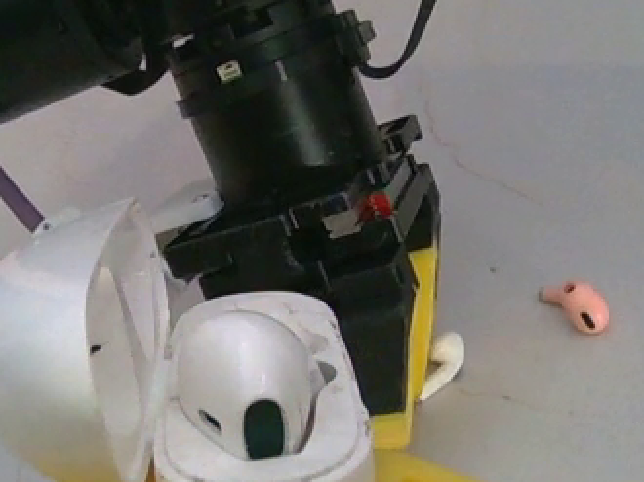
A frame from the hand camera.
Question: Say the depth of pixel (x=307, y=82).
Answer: 0.227 m.

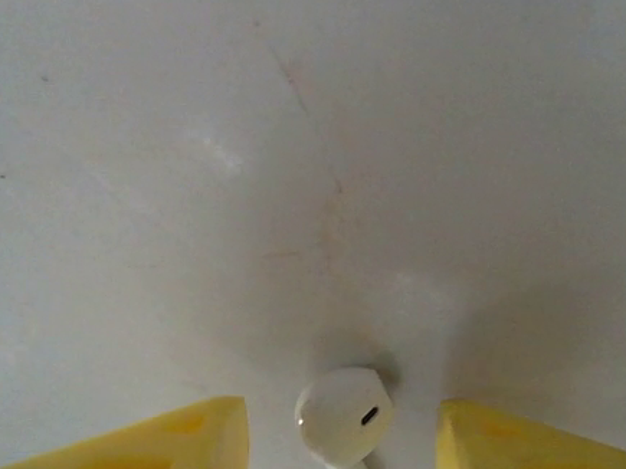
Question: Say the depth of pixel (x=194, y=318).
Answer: 0.102 m.

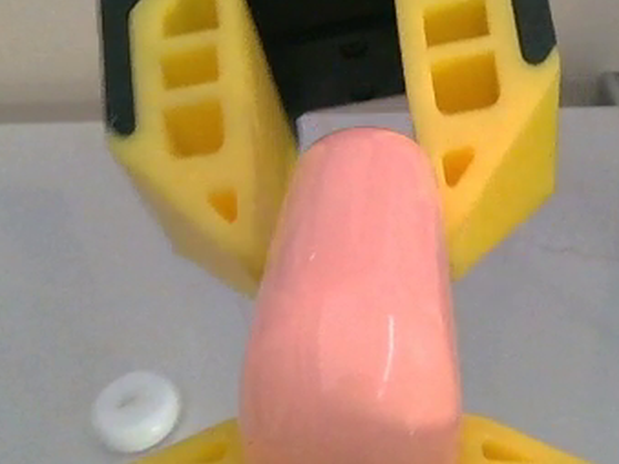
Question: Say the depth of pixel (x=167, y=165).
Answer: 0.121 m.

